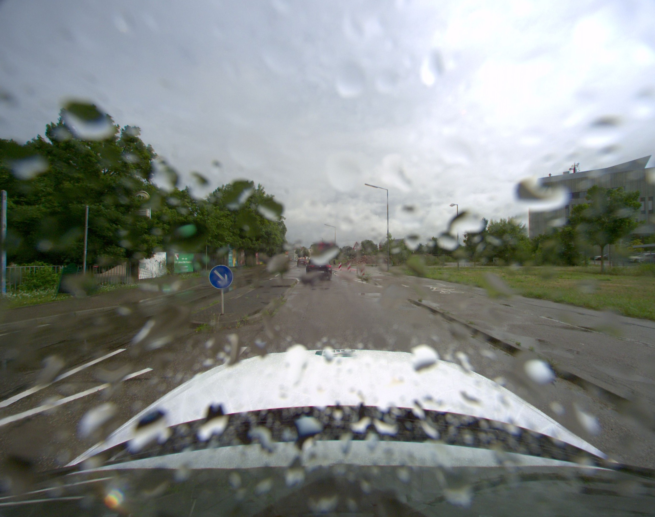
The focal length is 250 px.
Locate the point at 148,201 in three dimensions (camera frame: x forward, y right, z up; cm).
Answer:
(1369, -1026, 306)

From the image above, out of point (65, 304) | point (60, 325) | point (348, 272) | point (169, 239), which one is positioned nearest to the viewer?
point (60, 325)

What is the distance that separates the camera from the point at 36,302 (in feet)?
26.4

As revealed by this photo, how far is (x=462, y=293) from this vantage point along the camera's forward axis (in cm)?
920

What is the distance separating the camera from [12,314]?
693cm

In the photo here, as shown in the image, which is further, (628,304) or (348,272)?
(348,272)

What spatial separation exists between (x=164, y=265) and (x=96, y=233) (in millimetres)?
5467

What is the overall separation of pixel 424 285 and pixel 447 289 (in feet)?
5.20

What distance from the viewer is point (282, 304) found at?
8.03 meters

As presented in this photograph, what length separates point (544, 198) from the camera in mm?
73540

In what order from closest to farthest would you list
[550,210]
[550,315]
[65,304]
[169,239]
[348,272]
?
[550,315], [65,304], [348,272], [169,239], [550,210]

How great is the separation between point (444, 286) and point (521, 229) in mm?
44009

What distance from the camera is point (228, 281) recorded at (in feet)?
20.2

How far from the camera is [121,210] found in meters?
12.6

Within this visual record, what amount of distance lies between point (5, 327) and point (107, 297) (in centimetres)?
425

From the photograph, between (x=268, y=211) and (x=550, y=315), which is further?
(x=268, y=211)

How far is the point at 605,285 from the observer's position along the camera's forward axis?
1059 cm

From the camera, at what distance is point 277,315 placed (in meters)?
6.58

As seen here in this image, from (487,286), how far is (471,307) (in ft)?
15.9

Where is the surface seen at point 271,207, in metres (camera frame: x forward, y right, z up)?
(39.83, -9.83, 7.91)

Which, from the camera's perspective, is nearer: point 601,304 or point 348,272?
point 601,304

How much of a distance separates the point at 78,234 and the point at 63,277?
182 inches

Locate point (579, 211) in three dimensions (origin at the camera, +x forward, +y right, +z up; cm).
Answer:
(1976, 1990, 362)
